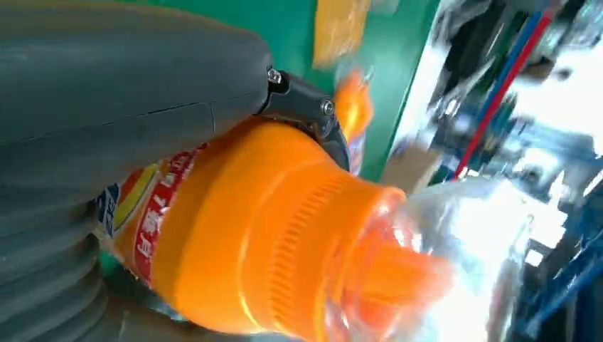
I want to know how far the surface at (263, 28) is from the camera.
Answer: The distance between the lens and the surface at (263, 28) is 34.1 cm.
